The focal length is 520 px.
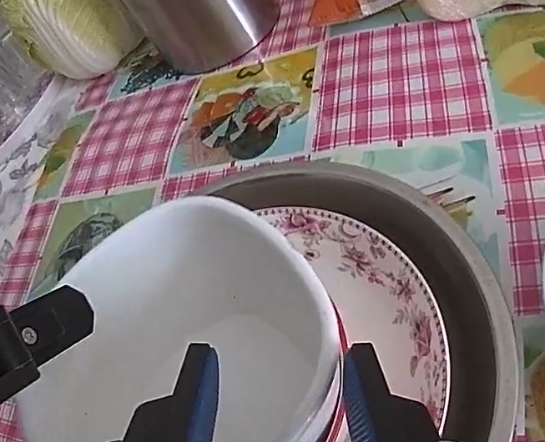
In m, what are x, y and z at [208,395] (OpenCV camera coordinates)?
(-0.014, 0.038, 0.105)

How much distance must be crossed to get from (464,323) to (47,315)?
0.15m

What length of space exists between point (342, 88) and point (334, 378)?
280mm

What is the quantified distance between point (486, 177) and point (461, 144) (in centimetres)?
3.2

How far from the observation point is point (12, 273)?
0.43m

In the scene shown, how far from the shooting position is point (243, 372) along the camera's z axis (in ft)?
0.63

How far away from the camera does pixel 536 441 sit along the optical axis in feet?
0.65

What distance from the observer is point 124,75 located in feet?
1.74

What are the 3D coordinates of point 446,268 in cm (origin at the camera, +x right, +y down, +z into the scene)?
(7.2, 2.0, 20.4)

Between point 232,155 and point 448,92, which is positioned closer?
point 448,92

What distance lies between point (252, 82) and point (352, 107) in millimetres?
107

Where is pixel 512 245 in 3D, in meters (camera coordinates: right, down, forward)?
(0.129, 0.013, 0.255)

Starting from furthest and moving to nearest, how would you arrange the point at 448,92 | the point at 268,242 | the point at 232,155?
the point at 232,155
the point at 448,92
the point at 268,242

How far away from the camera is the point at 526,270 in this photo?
0.24 meters

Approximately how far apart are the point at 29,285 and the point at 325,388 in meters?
0.36

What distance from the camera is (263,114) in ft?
1.28

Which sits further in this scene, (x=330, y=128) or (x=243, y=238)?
(x=330, y=128)

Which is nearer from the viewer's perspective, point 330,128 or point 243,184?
point 243,184

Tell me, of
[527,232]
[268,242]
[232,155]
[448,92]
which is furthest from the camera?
[232,155]

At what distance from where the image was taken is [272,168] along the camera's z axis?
0.910 ft

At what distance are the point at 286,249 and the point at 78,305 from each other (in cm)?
7.2

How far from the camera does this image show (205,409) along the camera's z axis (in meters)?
0.10

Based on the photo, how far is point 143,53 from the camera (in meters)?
0.54
